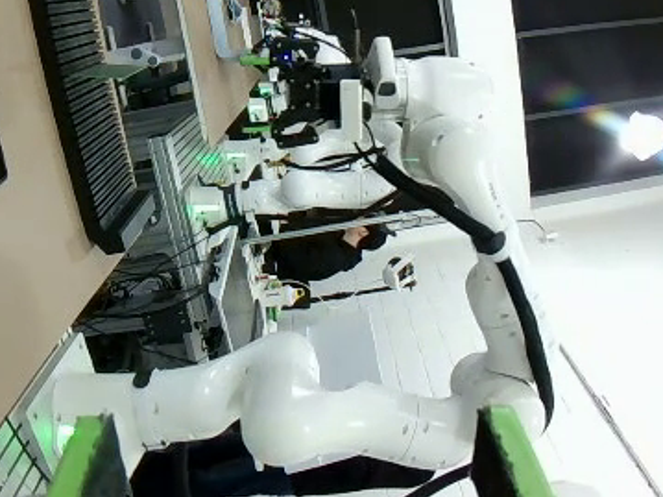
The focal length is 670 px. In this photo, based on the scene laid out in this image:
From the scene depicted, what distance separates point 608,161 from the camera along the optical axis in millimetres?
5921

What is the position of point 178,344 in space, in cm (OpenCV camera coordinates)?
(-58.0, 36.9, 247.6)

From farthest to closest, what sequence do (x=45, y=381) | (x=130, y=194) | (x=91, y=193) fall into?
(x=130, y=194) > (x=45, y=381) > (x=91, y=193)

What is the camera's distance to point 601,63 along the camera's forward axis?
5.607m

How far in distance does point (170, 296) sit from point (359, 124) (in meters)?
1.573

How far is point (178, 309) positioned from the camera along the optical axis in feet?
7.375

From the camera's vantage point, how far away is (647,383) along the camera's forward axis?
3.658 meters

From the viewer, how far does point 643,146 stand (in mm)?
4794

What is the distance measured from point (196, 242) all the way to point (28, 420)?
1121 mm

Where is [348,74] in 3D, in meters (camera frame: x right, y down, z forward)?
(0.022, -0.218, 0.819)

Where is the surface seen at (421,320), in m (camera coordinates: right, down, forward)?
(0.649, 0.517, 4.734)

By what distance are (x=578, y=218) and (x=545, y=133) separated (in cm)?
82.9

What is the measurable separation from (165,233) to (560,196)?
15.993ft

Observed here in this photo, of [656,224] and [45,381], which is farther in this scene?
[656,224]

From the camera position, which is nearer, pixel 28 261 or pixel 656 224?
pixel 28 261

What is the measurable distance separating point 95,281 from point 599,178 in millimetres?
5914

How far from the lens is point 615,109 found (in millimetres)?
5751

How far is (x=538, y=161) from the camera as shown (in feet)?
19.351

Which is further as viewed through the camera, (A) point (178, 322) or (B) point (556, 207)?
(B) point (556, 207)

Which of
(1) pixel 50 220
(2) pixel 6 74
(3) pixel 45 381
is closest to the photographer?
(2) pixel 6 74

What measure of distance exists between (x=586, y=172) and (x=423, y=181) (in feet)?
18.238

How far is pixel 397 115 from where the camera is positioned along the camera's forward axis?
0.887 metres

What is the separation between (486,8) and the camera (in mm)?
5406
